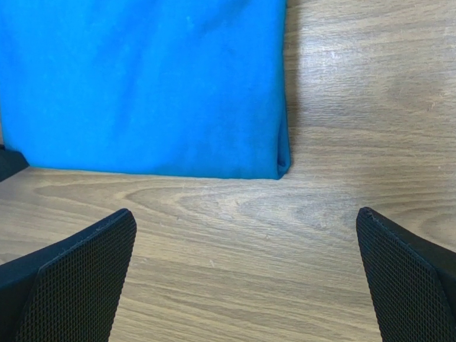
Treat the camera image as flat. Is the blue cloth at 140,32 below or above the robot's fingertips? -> above
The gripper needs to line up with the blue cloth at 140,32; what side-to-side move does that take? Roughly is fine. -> left by 7 centimeters
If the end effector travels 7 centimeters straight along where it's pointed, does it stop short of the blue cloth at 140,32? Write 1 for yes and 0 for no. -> 1
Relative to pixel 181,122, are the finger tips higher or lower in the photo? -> lower
